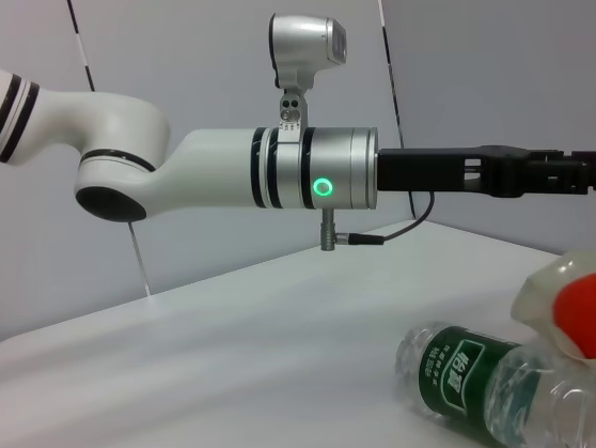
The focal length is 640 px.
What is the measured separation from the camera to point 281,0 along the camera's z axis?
854 millimetres

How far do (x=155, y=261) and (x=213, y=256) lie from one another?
0.077 m

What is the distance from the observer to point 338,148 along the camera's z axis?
41.8cm

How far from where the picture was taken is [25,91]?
461 mm

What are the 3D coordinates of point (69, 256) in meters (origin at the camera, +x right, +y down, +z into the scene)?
(-0.287, 0.040, 0.817)

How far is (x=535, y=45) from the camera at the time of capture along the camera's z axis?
655 mm

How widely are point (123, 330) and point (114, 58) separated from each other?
33.1cm

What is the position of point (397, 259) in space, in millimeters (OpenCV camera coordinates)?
(122, 43, 792)

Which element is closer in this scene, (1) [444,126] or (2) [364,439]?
(2) [364,439]

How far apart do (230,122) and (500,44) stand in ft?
1.145

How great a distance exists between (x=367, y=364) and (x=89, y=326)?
1.242 feet

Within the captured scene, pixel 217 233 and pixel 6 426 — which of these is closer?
pixel 6 426

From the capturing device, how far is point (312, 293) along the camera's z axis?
728 millimetres

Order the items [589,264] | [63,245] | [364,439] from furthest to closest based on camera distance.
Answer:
[63,245], [589,264], [364,439]

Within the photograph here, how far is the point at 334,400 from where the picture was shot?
486mm

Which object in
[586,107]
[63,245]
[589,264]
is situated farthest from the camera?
[63,245]

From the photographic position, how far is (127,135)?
465mm

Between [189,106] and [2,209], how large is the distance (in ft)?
0.848

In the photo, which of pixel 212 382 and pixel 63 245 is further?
pixel 63 245

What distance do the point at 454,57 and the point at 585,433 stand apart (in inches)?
20.82

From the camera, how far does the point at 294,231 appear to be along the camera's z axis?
91.3 centimetres

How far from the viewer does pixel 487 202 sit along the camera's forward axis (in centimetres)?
79.6

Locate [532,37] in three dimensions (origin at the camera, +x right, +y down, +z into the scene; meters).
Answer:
(0.235, -0.187, 0.657)
